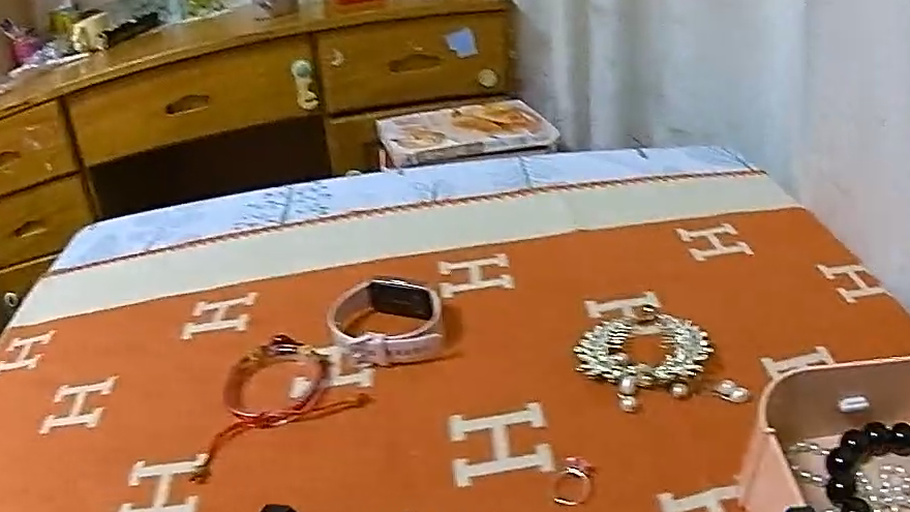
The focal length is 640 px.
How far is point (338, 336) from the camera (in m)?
0.342
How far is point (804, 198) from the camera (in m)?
0.491
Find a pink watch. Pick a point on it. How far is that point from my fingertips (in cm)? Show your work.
Where the fingertips would meet: at (530, 510), depth ≈ 13.1 cm
Pink watch: at (388, 294), depth ≈ 37.3 cm
Ahead = object depth - fingertip depth = 37.3 - 13.1 = 24.2 cm
Right of the fingertips ≈ -8.5 cm
Down from the fingertips ≈ -6.5 cm
Distance = √(ahead² + right² + down²) = √(24.2² + (-8.5)² + (-6.5)²) = 26.5 cm
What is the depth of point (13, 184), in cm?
90.1
